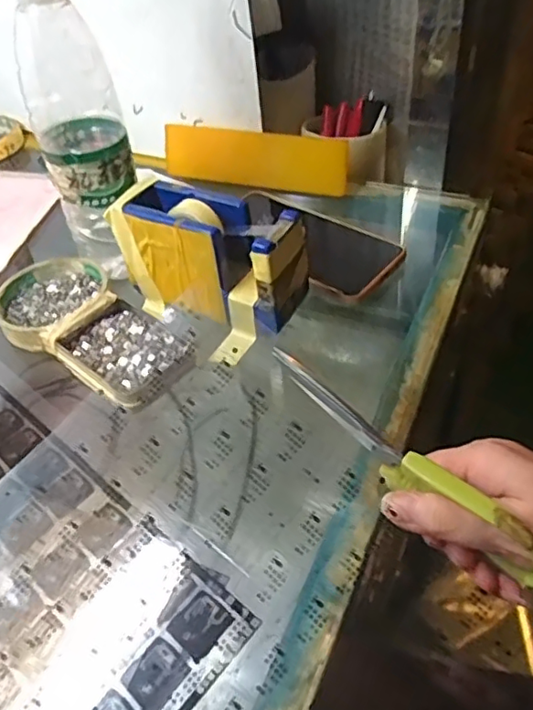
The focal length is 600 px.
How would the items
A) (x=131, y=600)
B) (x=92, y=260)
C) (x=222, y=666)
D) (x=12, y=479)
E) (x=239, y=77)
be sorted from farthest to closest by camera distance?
(x=239, y=77) → (x=92, y=260) → (x=12, y=479) → (x=131, y=600) → (x=222, y=666)

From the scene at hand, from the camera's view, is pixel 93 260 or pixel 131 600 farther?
pixel 93 260

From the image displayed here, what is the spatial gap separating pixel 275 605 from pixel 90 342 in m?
0.230

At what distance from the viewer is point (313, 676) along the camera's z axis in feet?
0.897

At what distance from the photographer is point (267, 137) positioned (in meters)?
0.561

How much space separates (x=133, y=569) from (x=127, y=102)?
491 mm

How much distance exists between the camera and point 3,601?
30.7 centimetres

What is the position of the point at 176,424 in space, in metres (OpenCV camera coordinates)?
(-0.047, 0.036, 0.318)

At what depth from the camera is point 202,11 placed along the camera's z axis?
1.634 ft

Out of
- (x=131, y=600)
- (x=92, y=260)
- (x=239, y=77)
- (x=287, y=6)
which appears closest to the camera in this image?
(x=131, y=600)

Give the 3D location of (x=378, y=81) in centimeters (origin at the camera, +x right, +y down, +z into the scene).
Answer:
(12.0, -29.1, 61.5)

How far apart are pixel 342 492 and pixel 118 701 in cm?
13.3

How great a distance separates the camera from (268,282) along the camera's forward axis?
0.379 m

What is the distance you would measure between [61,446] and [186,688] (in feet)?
0.539

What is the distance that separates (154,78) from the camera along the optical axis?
0.579 meters

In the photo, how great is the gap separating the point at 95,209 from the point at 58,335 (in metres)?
0.099

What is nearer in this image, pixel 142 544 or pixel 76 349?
pixel 142 544

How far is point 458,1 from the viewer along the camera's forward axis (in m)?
0.427

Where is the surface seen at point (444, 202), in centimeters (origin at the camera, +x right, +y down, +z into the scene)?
(16.4, -14.0, 53.6)

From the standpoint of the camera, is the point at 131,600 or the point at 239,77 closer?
the point at 131,600

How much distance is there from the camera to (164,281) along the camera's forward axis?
1.423ft

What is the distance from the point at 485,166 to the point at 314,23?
239 mm

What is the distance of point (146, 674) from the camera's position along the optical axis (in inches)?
10.94
